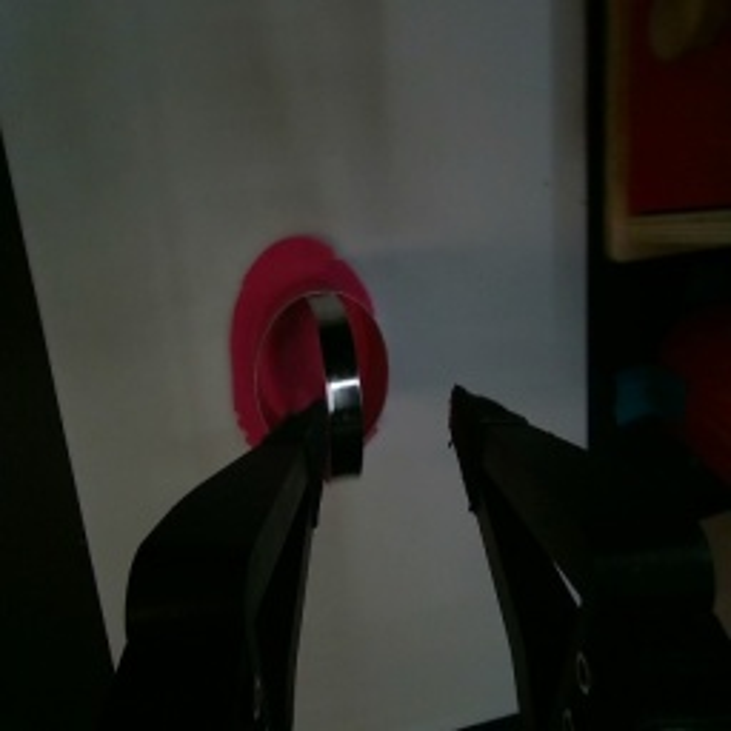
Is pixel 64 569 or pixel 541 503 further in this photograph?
pixel 64 569

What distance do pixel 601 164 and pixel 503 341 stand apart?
9.4 centimetres

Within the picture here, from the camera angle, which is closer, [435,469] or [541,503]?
[541,503]

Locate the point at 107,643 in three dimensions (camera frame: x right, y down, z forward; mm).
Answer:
(-151, 123, 261)

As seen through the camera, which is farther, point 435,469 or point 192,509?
point 435,469

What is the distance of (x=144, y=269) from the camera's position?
0.229 metres

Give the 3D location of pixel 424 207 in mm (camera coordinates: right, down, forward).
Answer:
(33, -65, 243)

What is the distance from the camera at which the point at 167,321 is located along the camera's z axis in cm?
23.5

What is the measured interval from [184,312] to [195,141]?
0.066 metres

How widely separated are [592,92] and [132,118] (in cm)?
24.5

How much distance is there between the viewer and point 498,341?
262 millimetres

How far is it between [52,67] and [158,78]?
4.7cm

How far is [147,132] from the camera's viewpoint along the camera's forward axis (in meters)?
0.220

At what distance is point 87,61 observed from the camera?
21.2 cm

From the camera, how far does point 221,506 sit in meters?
0.085

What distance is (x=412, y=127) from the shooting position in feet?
0.773

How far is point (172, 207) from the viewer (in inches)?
8.92

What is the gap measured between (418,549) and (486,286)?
127mm

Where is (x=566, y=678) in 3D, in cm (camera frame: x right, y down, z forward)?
(3.8, 4.3, 8.1)

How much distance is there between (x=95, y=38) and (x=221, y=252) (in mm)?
93

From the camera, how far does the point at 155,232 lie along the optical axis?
0.227 metres
